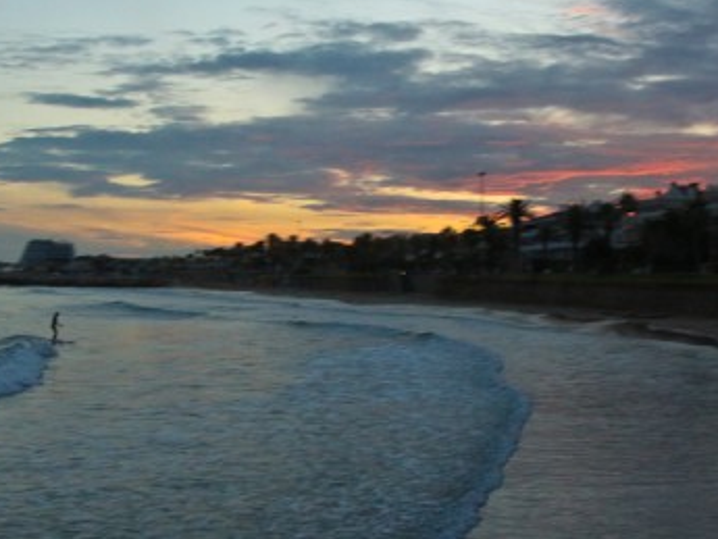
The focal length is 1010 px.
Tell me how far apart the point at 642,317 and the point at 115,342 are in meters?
24.6

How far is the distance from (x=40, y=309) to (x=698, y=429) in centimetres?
5299

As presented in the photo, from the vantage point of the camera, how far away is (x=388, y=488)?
9.18m

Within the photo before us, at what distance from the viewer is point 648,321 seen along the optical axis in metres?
41.4

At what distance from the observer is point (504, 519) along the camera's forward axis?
7852mm

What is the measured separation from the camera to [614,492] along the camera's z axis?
8663 mm

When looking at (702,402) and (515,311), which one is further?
(515,311)

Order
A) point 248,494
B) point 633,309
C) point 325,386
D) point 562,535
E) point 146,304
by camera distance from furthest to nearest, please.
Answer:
point 146,304 > point 633,309 > point 325,386 > point 248,494 > point 562,535

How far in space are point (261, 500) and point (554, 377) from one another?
11.3 m

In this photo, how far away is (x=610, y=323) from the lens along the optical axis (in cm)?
4045

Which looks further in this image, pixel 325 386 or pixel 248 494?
pixel 325 386

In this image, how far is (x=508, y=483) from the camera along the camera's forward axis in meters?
9.27

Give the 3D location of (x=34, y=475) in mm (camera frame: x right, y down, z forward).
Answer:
(-3130, 1989, 9931)

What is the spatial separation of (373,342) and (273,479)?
20994 mm

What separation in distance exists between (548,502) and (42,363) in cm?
1708

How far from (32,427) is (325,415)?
12.5 feet

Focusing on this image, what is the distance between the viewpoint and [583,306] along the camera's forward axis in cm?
5714

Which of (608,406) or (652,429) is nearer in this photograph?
(652,429)

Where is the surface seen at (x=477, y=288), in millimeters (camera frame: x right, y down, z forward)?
(8893, 1405, 75548)

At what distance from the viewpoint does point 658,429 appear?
12236 mm

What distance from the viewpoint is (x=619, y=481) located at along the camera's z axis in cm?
913

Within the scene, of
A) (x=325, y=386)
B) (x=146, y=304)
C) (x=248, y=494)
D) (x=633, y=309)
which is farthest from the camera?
(x=146, y=304)

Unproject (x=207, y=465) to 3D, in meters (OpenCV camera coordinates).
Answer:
(-1.53, 1.98, 10.34)
